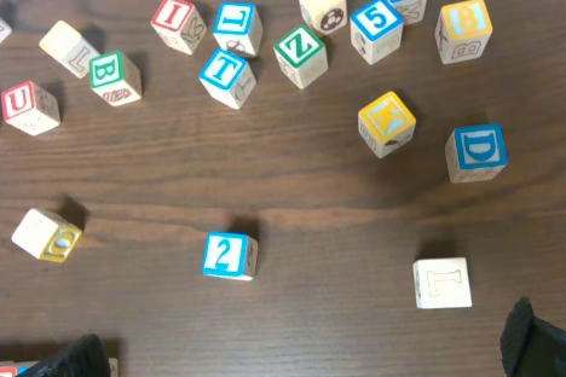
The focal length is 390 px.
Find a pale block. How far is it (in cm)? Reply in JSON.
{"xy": [440, 276], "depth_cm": 24.5}
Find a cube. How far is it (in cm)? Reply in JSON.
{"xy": [465, 28], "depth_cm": 28.0}
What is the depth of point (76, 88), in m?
0.361
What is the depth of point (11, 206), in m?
0.344
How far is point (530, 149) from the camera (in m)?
0.284
